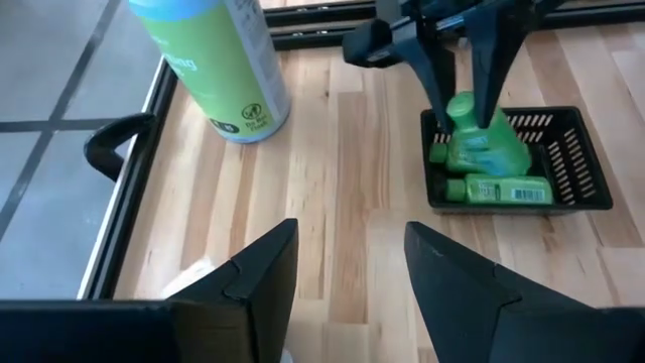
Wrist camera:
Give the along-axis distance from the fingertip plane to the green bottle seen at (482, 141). ~7.3 in
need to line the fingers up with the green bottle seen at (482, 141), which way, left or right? right
